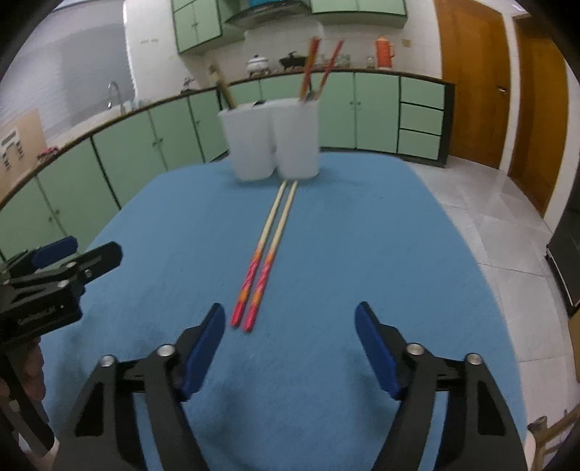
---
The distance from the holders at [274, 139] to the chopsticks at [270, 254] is 7in.
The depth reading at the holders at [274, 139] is 12in.
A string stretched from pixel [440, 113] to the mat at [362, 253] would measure 73in.
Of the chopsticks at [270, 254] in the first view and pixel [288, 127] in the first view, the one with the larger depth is pixel [288, 127] in the first view.
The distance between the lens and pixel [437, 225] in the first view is 9in.
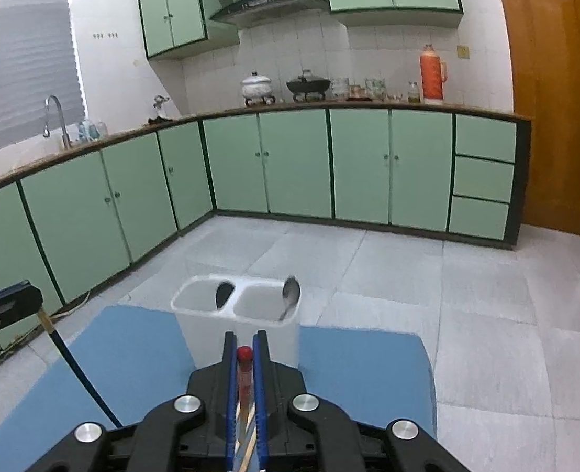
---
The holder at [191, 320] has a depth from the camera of 14in.
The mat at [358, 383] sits 15in from the camera.
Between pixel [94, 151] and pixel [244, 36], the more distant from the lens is pixel [244, 36].
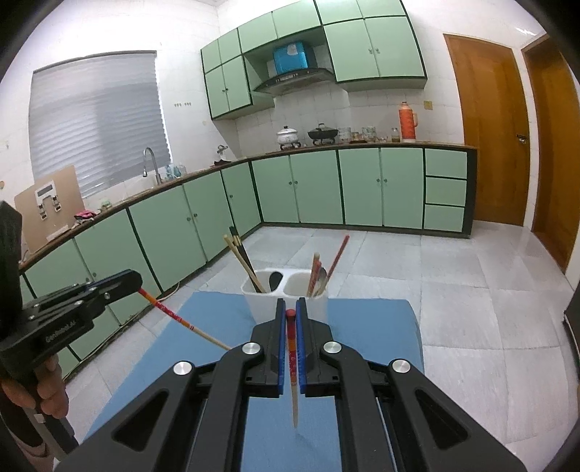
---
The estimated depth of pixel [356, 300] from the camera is 19in.
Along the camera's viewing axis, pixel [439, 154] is 52in out.
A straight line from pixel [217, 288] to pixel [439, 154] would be 77in long.
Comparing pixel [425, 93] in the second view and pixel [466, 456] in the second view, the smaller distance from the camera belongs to pixel [466, 456] in the second view.
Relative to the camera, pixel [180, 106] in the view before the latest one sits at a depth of 103in.
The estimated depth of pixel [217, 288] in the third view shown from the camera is 60in.
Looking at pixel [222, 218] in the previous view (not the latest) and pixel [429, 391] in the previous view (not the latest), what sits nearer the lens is pixel [429, 391] in the previous view (not the latest).
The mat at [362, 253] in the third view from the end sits 8in from the camera.
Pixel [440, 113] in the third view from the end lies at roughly 48in from the camera.
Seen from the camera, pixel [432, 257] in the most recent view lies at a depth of 55in.
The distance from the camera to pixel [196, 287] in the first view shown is 8in.
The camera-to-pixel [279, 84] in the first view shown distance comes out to 61in.
